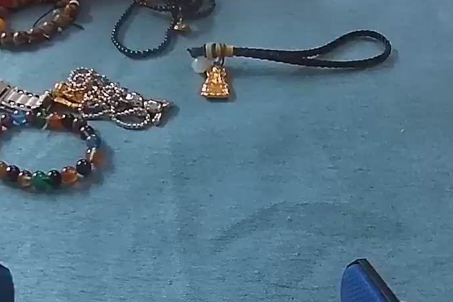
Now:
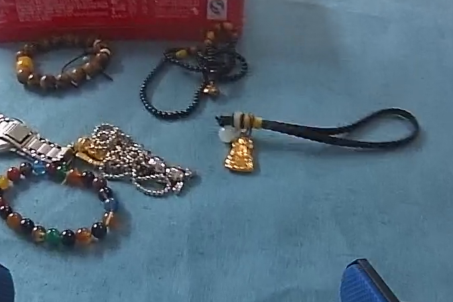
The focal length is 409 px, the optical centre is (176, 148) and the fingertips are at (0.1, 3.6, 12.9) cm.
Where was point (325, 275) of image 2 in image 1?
[310, 189]
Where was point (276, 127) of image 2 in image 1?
[248, 53]
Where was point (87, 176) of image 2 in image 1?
[67, 118]
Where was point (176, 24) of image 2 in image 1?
out of view
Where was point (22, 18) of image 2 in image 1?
out of view
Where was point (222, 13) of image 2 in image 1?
out of view
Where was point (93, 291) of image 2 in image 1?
[82, 227]
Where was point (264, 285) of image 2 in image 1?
[251, 204]
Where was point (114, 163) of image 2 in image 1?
[92, 103]
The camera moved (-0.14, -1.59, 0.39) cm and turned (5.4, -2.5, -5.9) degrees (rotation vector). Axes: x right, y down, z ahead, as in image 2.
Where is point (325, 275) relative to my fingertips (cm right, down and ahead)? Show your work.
Match in image 1: (310, 189)
Lens distortion: too large to triangulate
Depth by eye: about 17.5 cm
Right of the camera: about 7.0 cm
Down from the camera: about 5.9 cm
Offset = (right, down, depth) - fingertips = (7.0, 5.9, 17.5) - (0.1, 3.6, 12.9) = (6.9, 2.3, 4.6) cm
If I closed now, would that point be between the fingertips? no
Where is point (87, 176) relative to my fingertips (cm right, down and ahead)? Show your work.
Match in image 1: (67, 118)
Lens distortion: too large to triangulate
Depth by eye: about 21.4 cm
Right of the camera = (x - centre x) * depth / focal length = (87 - 176) * 21.4 / 409 = -4.7 cm
Down from the camera = (y - centre y) * depth / focal length = (176 - 148) * 21.4 / 409 = 1.5 cm
Offset = (right, down, depth) - fingertips = (-4.7, 1.5, 21.4) - (0.1, 3.6, 12.9) = (-4.8, -2.1, 8.5) cm
If I closed now, would that point be between the fingertips? no
